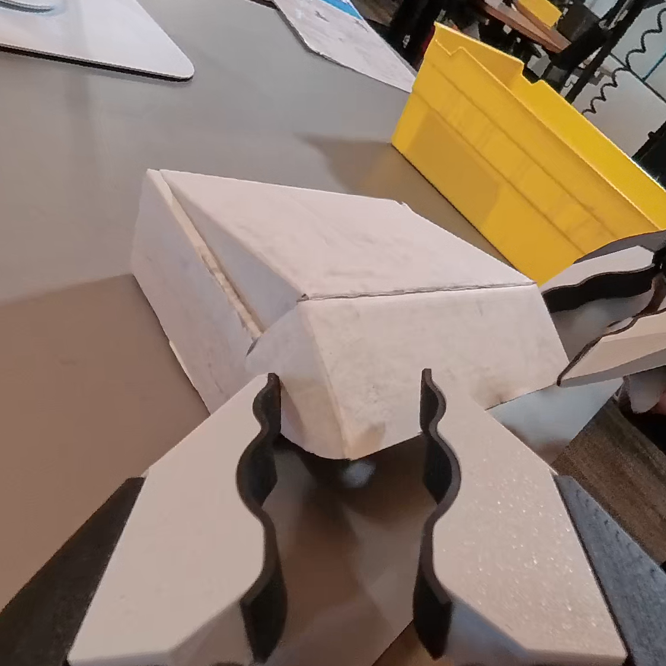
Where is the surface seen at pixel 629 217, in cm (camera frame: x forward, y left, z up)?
(39.6, -24.0, 8.6)

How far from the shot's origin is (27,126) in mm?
281

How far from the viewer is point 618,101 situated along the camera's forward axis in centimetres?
523.8

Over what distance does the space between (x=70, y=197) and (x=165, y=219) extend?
87 mm

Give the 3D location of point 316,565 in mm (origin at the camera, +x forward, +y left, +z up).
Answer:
(172, 6, -92)

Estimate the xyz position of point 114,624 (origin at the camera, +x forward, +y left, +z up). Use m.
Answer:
(0.061, 0.030, -0.041)

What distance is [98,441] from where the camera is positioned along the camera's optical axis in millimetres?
172

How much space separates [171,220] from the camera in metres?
0.197

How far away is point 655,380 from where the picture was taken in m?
0.240

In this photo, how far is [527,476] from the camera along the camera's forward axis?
0.287 feet

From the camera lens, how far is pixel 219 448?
0.099m

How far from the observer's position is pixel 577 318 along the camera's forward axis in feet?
0.941

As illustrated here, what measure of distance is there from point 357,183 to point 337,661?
1.212ft

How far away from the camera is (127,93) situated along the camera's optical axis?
0.354 metres
